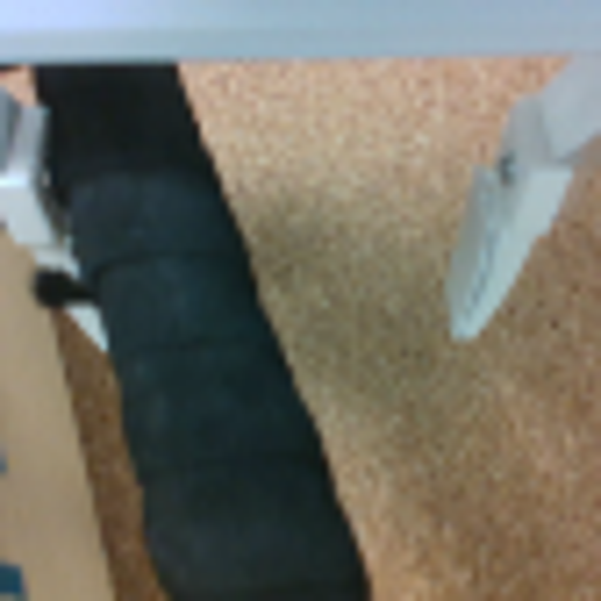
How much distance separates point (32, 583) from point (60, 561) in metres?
0.022

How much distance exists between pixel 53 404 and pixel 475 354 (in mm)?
148

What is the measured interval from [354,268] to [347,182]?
0.127 feet

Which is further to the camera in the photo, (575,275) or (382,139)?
(382,139)

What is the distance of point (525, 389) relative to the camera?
26.4cm

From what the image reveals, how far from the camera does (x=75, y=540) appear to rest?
0.770ft

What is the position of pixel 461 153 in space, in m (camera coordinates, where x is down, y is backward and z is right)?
(-0.060, -0.306, 0.062)

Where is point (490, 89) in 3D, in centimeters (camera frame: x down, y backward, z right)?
(-8.9, -31.7, 7.6)

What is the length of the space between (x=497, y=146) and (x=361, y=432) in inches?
5.11

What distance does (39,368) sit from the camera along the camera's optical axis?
256mm

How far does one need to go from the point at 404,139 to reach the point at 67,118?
0.661ft

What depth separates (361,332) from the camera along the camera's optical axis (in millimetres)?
282

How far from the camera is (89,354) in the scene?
0.286 m

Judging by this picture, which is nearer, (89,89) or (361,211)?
(89,89)

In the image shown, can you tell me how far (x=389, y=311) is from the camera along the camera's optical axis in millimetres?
284

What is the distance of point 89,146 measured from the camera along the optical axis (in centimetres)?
12.6

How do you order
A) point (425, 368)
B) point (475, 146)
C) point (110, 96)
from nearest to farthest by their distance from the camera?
1. point (110, 96)
2. point (425, 368)
3. point (475, 146)

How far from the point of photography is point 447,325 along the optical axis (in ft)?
0.909

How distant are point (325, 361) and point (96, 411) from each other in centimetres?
8.6

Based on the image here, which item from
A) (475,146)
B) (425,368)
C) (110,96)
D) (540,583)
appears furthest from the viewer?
(475,146)

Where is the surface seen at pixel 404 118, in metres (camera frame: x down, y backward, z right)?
(-0.077, -0.316, 0.041)

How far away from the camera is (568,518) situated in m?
0.245

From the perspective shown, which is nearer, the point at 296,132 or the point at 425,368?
the point at 425,368
